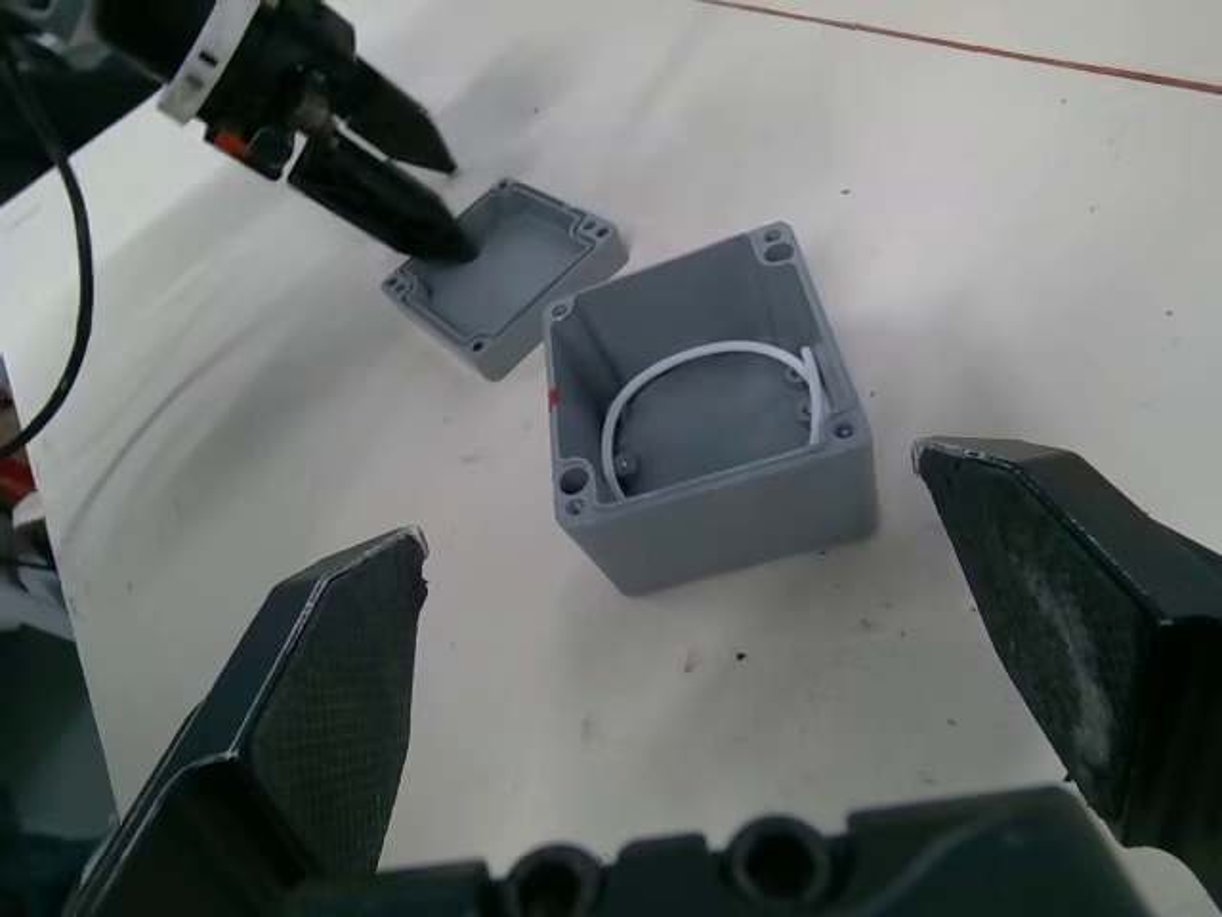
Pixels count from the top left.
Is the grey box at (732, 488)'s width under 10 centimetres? yes
